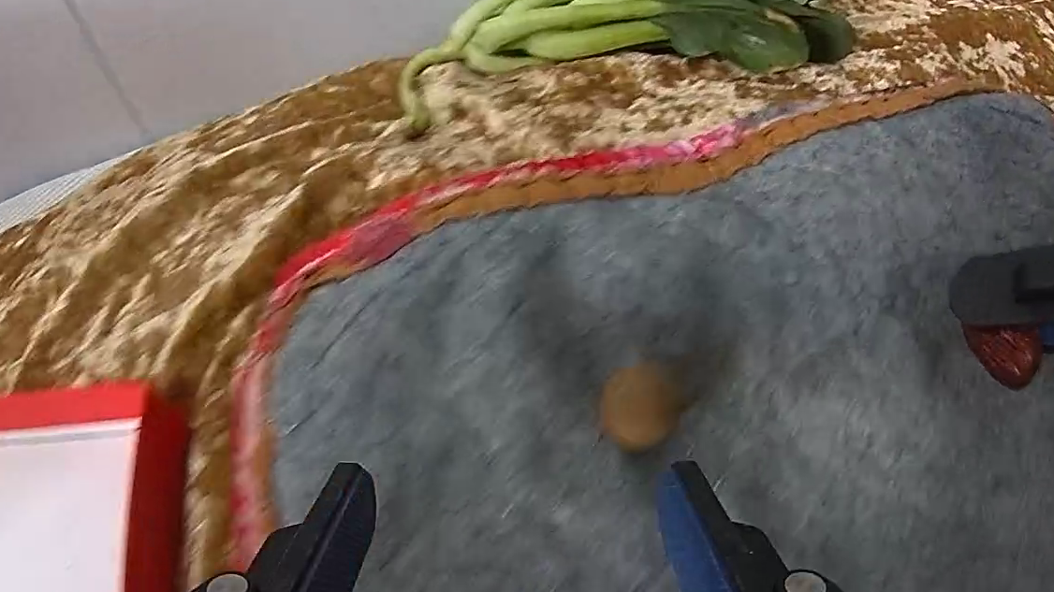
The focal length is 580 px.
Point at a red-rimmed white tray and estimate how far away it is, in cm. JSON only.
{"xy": [147, 407], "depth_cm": 15.7}
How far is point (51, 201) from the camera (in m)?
0.262
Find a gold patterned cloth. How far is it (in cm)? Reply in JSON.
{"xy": [170, 234], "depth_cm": 22.5}
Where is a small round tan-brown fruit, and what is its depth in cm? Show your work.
Position in the image: (640, 418)
Endpoints: (644, 359), (644, 453)
Size in pixels = 453 - 359 = 94 px
Actual size ≈ 2.6 cm
Depth = focal length × actual size / size in pixels = 580 × 2.6 / 94 = 16.0 cm
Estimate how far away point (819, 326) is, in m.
0.168
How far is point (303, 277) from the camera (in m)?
0.194
